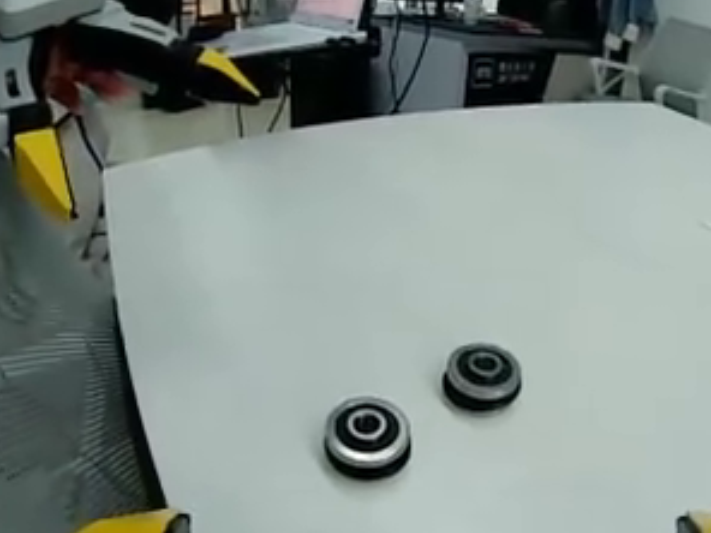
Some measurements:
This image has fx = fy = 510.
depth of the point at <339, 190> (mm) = 520
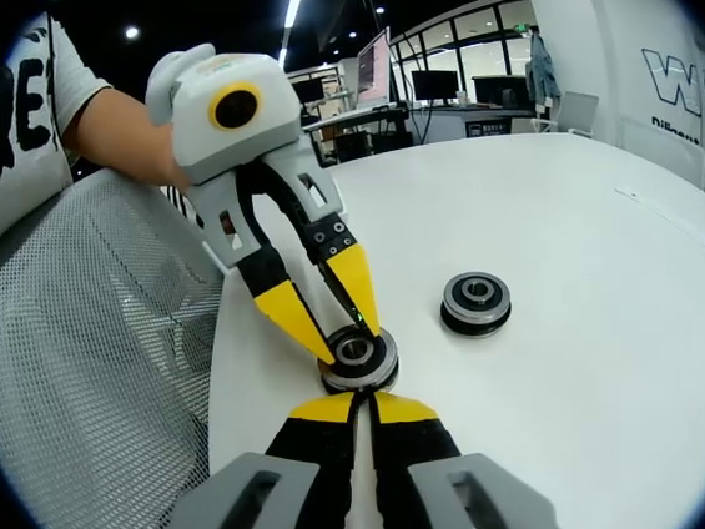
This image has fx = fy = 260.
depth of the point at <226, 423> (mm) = 123
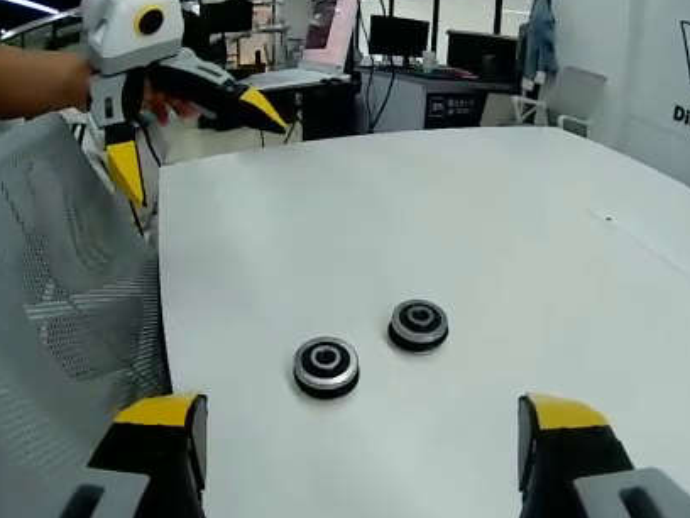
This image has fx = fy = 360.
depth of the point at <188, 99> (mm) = 261
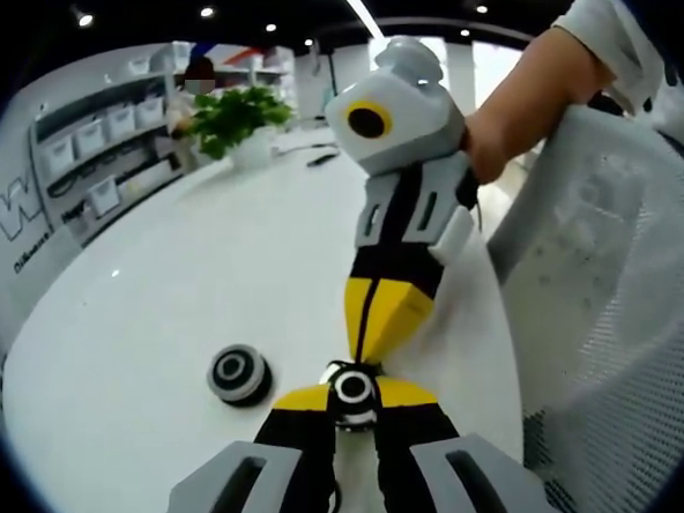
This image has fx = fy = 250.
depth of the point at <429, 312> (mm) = 127
